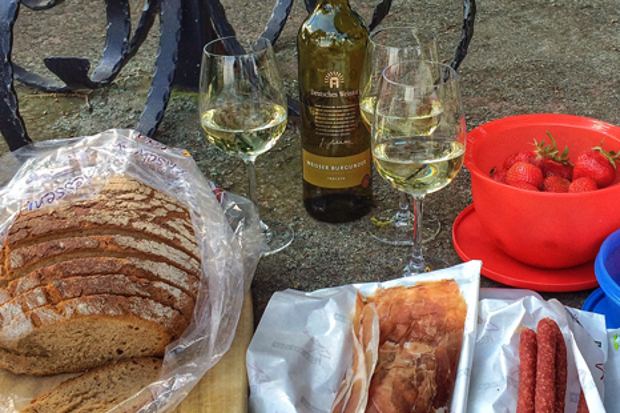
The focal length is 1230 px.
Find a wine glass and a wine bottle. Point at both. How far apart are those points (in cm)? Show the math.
Wine glass: at (245, 112), depth ~ 121.4 cm
Wine bottle: at (334, 91), depth ~ 125.8 cm
Difference in the image plane ~ 9.0 cm
Depth difference = 125.8 - 121.4 = 4.4 cm
Straight-line distance = sqrt(difference in the image plane**2 + depth difference**2) = sqrt(9.0**2 + 4.4**2) = 10.0 cm
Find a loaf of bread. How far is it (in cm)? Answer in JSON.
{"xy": [91, 283], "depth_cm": 105.6}
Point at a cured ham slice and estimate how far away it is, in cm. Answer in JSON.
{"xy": [401, 400], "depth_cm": 100.1}
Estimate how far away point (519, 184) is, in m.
1.198
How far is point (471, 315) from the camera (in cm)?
108.1
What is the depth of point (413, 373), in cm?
101.8
